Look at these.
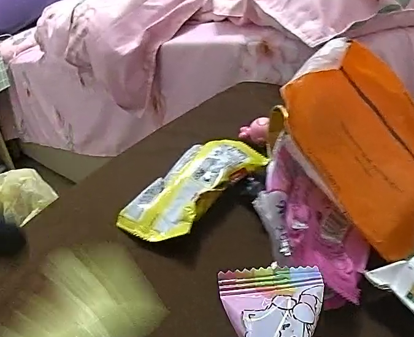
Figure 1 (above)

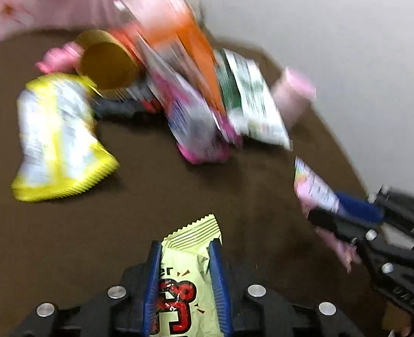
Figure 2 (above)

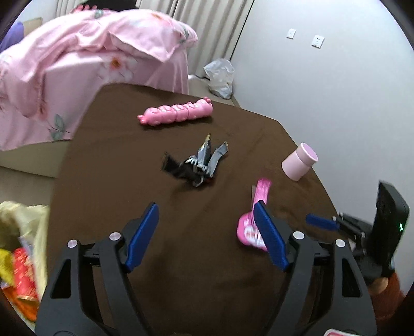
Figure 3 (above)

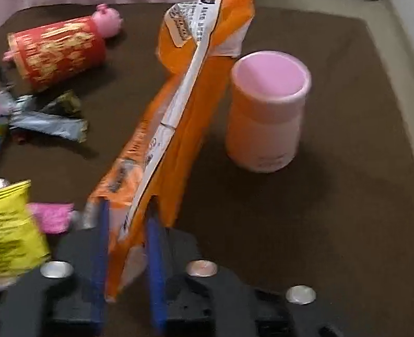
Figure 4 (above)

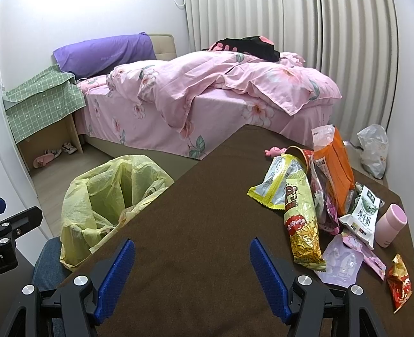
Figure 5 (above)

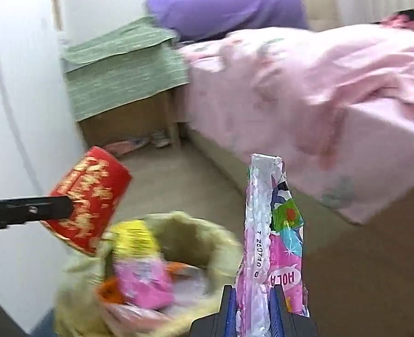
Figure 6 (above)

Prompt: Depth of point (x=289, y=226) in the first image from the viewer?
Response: 7.2 inches

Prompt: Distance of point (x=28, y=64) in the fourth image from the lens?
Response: 9.3 inches

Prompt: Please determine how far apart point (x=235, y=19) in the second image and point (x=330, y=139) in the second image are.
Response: 45.7 inches

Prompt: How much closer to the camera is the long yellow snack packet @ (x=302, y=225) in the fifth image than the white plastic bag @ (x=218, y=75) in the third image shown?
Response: 49.5 inches

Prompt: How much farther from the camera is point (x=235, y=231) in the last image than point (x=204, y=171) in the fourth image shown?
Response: 33.0 inches

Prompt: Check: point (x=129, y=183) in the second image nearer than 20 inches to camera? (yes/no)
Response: yes

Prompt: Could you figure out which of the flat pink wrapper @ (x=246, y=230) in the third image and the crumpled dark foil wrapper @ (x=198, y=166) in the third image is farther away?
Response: the crumpled dark foil wrapper

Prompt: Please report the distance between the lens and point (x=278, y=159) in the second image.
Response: 10.5 inches

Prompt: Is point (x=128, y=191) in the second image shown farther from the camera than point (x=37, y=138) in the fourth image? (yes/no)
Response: no

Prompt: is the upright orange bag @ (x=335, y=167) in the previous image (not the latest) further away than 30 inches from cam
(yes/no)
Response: no

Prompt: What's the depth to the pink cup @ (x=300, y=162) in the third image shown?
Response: 10.4 inches

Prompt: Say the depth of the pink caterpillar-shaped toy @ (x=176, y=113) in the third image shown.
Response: 9.7 inches

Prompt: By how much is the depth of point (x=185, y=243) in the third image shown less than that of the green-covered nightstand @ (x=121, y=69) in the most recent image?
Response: 54.5 inches

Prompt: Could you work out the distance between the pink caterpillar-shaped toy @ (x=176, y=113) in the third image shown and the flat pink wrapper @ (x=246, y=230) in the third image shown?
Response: 7.9 inches

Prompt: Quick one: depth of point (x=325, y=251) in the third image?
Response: 2.4 inches

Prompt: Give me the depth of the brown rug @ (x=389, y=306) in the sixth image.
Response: 7.4 inches

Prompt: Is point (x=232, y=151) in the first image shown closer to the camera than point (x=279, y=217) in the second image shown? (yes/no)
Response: no

